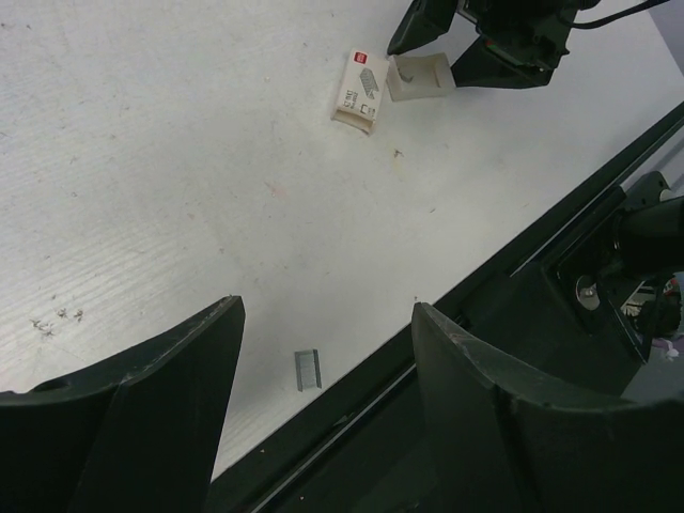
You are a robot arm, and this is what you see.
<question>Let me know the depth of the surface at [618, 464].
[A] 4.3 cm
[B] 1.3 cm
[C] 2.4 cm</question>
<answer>[A] 4.3 cm</answer>
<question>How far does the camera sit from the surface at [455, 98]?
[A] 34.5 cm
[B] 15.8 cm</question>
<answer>[A] 34.5 cm</answer>
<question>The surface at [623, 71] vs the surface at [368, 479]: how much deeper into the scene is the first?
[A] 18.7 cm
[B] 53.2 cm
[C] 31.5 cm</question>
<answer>[A] 18.7 cm</answer>
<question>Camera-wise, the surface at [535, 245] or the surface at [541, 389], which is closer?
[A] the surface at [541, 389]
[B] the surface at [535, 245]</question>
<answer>[A] the surface at [541, 389]</answer>
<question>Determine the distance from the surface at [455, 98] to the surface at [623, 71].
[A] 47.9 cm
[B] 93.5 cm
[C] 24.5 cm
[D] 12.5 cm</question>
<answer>[C] 24.5 cm</answer>
